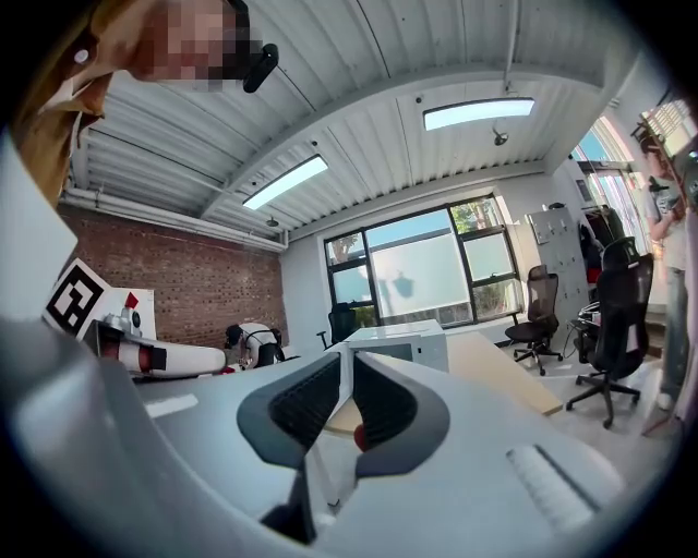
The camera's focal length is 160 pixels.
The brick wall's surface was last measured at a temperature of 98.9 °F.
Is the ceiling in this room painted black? No, the ceiling is white.
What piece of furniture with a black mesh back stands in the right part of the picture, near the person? It is an office chair on wheels.
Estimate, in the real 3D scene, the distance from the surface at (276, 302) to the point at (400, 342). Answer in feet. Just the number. 10.7
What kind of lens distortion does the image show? Strong fisheye distortion with dark corners
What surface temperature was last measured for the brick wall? The brick wall's surface was last measured at 98.9 °F.
